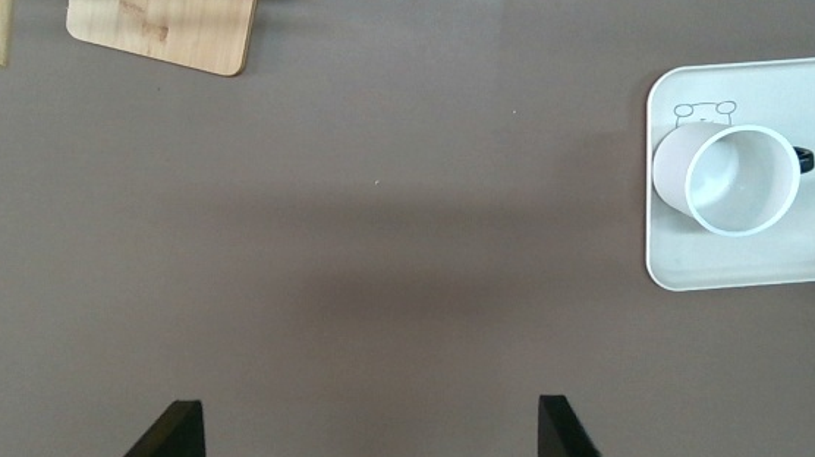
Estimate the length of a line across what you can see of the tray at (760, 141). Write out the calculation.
True size ≈ 22.0 cm
Edges: (760, 62), (760, 283)
Size in the image = 283 − 62 = 221 px
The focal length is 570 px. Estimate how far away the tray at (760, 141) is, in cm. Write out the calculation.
Distance = focal length × true size ÷ size in the image = 570 × 22.0 ÷ 221 = 56.7 cm
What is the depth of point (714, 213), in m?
0.539
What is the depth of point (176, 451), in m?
0.132
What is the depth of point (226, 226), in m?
0.557
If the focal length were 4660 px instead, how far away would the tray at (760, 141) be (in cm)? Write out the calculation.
Distance = focal length × true size ÷ size in the image = 4660 × 22.0 ÷ 221 = 463.9 cm
